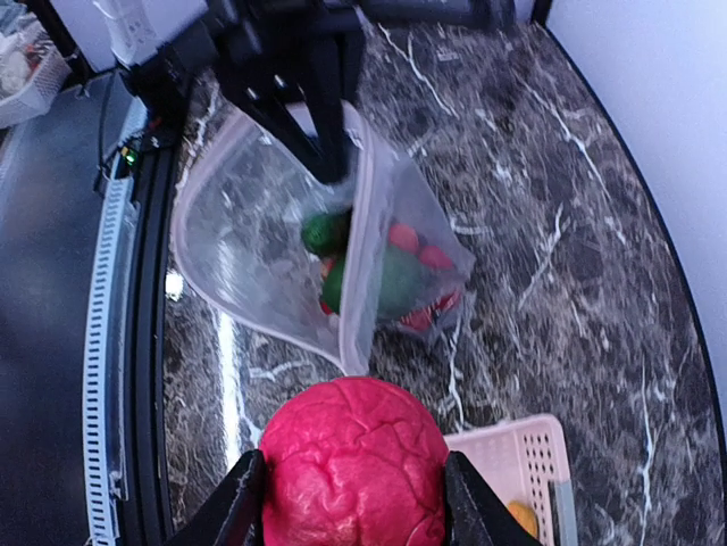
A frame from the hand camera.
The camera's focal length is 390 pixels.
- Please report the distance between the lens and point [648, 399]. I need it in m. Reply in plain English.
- From where the picture was taken, point [648, 399] is about 0.367 metres away.
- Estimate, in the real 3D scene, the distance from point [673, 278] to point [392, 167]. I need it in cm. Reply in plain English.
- Measured in 3D, the distance from point [673, 278] to point [392, 167] is 51.0 centimetres.
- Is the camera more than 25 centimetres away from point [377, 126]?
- Yes
